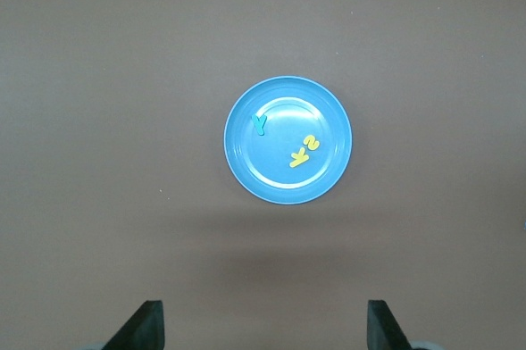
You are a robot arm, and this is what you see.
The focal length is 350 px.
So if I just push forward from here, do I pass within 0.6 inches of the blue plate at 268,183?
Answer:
no
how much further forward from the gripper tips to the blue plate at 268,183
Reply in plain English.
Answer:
Looking down the gripper's axis, the fingertips are behind the blue plate at 268,183 by 15.5 inches.
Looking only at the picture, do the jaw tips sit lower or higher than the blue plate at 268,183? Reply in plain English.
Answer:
In the picture, the jaw tips appear lower than the blue plate at 268,183.
